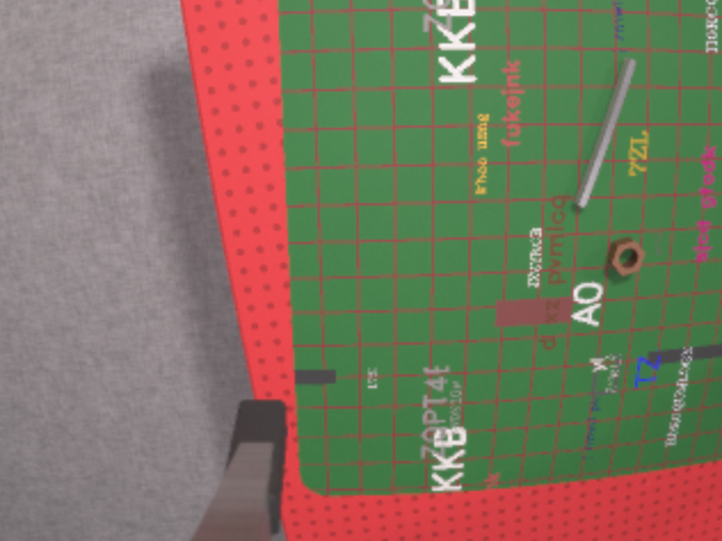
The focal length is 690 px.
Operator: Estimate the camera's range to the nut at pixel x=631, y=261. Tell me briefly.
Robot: In this image, the depth of the nut at pixel x=631, y=261 is roughly 0.328 metres.
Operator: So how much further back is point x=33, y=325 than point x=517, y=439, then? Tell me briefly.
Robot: The distance from the camera to point x=33, y=325 exceeds that to point x=517, y=439 by 0.869 metres.
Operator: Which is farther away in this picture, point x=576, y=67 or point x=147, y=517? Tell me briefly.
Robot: In this photo, of point x=576, y=67 and point x=147, y=517, the more distant one is point x=147, y=517.
